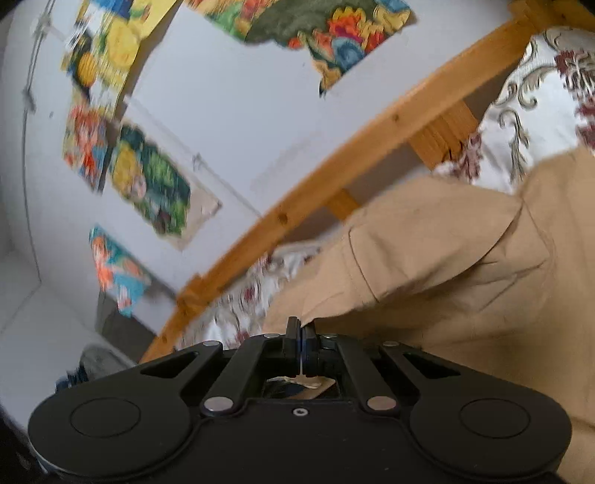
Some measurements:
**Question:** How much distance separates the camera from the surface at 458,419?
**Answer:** Roughly 4.5 cm

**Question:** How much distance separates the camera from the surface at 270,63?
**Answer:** Roughly 41.5 cm

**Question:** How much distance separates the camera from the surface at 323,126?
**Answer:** Roughly 47.1 cm

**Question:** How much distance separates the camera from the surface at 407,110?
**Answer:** Roughly 35.2 cm

